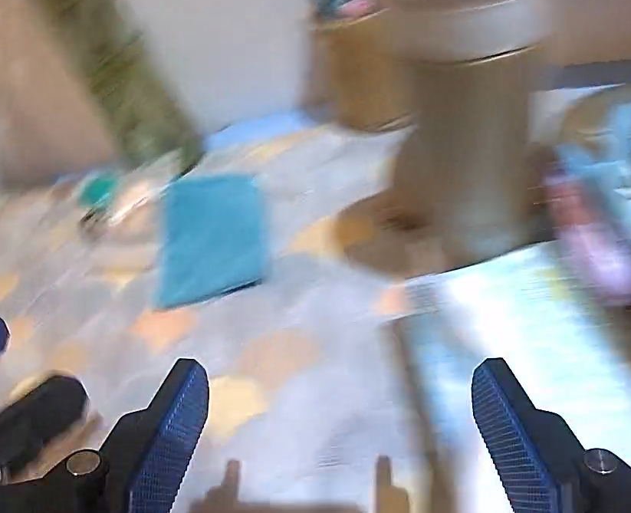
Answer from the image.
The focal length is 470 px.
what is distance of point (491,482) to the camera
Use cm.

21.4

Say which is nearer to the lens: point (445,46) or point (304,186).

point (445,46)

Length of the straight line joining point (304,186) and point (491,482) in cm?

28.6

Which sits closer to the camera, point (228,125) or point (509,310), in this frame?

point (509,310)

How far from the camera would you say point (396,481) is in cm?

23.1

